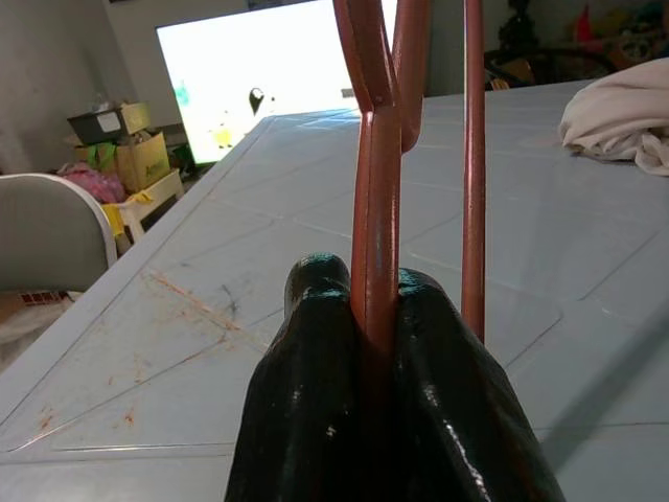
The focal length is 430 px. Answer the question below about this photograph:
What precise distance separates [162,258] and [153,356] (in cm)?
13.3

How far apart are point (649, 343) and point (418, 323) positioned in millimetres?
160

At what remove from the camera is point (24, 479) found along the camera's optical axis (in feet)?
0.539

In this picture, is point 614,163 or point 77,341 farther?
point 614,163

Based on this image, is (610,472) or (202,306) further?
(202,306)

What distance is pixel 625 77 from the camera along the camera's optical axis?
378 millimetres

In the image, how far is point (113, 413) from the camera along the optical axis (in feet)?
0.619

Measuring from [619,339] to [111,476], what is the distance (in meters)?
0.211

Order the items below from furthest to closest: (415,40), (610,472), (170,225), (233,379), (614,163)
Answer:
(170,225) → (614,163) → (233,379) → (610,472) → (415,40)

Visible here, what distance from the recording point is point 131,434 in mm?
177

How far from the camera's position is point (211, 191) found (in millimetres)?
493

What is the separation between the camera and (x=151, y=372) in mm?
211

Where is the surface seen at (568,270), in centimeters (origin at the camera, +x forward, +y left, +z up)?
(22.5, -12.3, -0.9)

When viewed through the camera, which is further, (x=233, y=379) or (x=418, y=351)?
(x=233, y=379)

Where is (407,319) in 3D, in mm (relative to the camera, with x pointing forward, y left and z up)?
(68, -11, -11)

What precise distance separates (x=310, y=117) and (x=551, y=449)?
0.730 m

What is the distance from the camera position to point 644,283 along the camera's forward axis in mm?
208

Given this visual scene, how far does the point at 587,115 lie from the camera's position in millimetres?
392

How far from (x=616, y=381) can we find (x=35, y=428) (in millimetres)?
243

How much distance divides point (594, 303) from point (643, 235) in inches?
3.38

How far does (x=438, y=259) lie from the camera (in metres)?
0.267

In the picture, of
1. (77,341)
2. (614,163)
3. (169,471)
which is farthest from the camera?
(614,163)

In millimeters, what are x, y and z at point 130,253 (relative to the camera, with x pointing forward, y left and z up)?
(363, 179, -1)
